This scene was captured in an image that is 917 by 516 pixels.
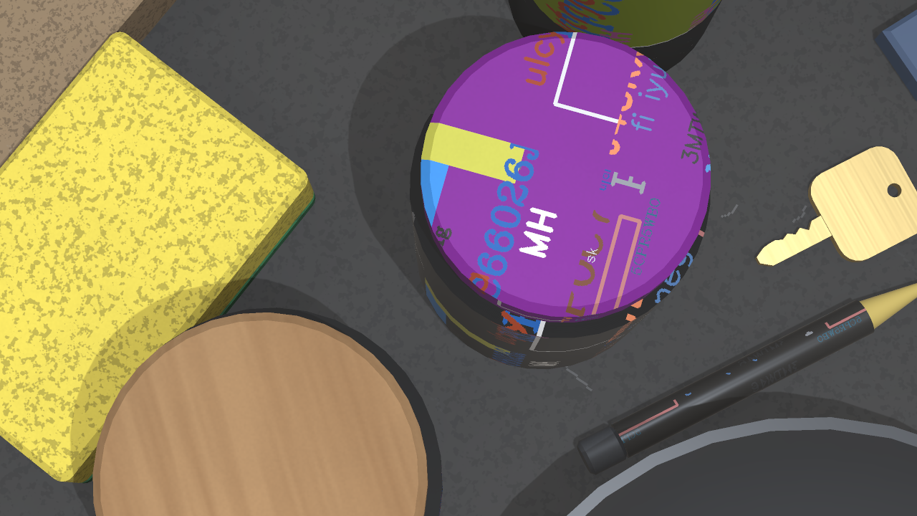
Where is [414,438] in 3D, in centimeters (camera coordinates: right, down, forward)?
(-1.0, 4.0, 37.3)

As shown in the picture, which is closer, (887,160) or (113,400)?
(113,400)

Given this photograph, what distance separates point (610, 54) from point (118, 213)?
0.483ft

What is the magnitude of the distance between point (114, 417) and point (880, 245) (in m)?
0.220

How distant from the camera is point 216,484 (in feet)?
1.217

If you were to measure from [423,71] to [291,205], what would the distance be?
0.061 m

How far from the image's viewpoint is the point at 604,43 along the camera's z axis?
370 mm

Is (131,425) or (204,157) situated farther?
(204,157)

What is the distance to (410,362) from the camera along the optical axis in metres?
0.471

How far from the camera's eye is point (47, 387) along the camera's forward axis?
0.439 m

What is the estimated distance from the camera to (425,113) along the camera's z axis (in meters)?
0.481

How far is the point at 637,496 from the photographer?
427mm

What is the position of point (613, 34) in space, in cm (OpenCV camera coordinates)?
(3.9, -5.7, 43.2)

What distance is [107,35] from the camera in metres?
0.459

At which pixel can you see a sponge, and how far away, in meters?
(124, 242), 0.444 meters

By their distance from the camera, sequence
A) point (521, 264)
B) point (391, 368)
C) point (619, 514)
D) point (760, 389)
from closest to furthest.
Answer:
point (521, 264) → point (391, 368) → point (619, 514) → point (760, 389)

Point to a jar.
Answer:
(557, 198)

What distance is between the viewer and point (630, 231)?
0.364 metres

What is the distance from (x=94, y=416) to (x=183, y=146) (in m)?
0.074
